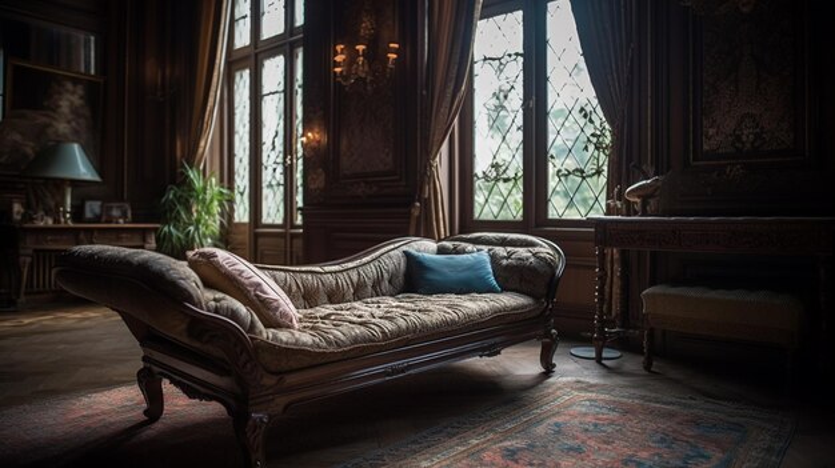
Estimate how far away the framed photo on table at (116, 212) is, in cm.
544.5
